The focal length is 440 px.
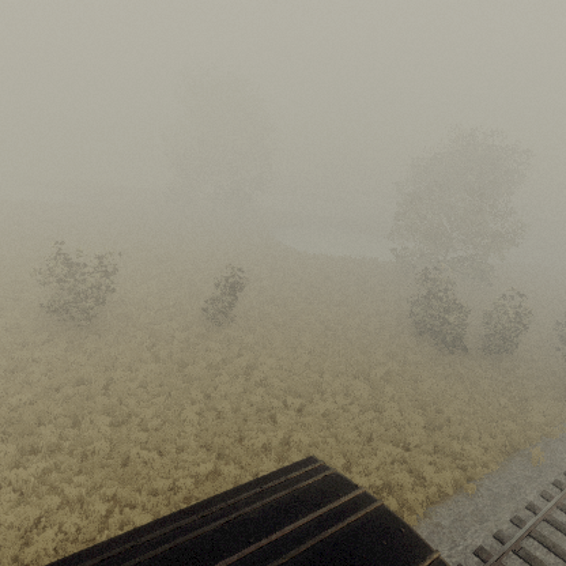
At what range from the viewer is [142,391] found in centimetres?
1716

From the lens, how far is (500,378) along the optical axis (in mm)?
23066

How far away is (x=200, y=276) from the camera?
30.9 meters

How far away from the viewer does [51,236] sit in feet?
112

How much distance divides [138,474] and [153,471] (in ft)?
1.69

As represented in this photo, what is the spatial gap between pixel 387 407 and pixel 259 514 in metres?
14.1

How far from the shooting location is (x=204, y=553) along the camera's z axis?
4.74 metres

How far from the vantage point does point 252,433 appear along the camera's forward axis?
15.4 meters

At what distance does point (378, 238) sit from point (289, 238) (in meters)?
19.7

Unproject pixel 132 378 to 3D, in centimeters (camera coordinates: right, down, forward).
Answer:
(-573, 365, 1773)

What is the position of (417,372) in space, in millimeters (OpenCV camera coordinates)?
(6824, 4451, 21791)

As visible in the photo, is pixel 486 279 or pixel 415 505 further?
pixel 486 279

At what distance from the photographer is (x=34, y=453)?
1372 centimetres

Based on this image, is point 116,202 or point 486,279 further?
point 116,202

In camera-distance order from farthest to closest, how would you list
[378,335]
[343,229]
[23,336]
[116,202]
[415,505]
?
[343,229] > [116,202] > [378,335] > [23,336] > [415,505]

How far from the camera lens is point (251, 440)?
14608 mm

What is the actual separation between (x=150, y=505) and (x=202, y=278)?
19669 millimetres

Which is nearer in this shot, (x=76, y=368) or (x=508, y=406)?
(x=76, y=368)

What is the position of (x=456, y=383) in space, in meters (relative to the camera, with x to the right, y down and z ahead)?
(8.69, 4.94, 21.38)

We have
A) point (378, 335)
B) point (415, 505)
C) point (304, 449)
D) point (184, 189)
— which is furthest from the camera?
point (184, 189)

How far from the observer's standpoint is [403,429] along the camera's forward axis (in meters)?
17.1

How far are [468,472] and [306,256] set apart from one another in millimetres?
29274
